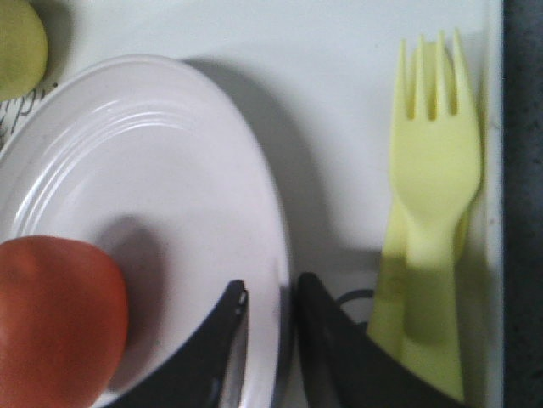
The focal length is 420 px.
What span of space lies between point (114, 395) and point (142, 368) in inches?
0.73

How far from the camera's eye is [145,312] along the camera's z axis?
0.171 m

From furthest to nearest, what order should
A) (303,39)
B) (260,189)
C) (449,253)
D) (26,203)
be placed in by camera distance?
(26,203)
(303,39)
(260,189)
(449,253)

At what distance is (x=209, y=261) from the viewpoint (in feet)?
0.526

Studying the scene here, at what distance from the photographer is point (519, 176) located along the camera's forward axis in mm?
123

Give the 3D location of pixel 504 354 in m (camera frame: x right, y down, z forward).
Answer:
(0.064, 0.044, 0.115)

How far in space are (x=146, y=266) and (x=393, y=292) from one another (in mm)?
103

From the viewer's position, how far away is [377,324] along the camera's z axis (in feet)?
0.411

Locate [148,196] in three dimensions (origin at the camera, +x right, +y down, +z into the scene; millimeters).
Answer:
(-53, 1, 185)

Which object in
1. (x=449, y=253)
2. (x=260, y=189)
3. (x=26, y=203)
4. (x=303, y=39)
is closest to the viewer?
(x=449, y=253)

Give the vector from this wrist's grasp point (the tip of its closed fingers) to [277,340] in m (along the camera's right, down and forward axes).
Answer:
(-0.001, 0.009, 0.000)

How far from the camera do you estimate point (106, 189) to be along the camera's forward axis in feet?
0.656

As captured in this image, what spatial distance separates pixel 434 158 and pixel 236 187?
71 millimetres

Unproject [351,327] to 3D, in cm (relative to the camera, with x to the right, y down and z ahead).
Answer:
(1.7, 2.7, 8.5)

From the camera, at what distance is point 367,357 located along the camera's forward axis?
0.243ft

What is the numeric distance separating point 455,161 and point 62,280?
0.431 ft

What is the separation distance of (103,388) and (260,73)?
0.134 m

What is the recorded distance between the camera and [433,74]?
0.128m

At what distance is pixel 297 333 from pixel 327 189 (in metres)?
0.053

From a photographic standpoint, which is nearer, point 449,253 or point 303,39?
point 449,253

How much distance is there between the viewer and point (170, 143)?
18.2 centimetres

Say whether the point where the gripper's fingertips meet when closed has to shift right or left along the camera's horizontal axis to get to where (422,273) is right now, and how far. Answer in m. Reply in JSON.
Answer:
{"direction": "right", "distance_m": 0.039}

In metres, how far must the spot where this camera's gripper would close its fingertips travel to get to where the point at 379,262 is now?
0.038

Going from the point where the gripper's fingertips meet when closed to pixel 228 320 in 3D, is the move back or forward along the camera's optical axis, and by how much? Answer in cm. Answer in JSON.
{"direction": "back", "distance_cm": 2.8}

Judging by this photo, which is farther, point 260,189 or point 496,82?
point 260,189

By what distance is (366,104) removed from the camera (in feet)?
0.484

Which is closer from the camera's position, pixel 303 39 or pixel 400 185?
pixel 400 185
